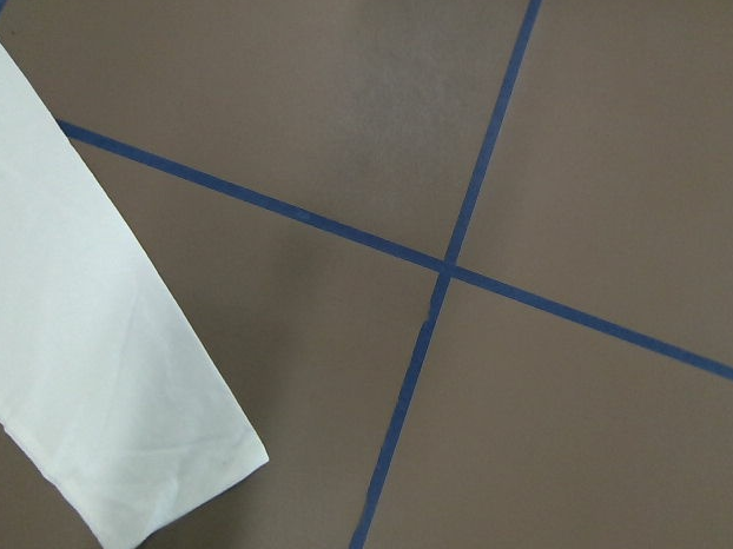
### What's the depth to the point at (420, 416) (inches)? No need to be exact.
16

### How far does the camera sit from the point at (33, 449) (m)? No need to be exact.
0.38

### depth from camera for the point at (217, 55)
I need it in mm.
431

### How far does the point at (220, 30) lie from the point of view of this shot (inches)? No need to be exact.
17

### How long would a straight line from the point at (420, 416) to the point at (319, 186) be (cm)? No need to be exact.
19

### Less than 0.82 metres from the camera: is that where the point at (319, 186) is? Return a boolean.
True

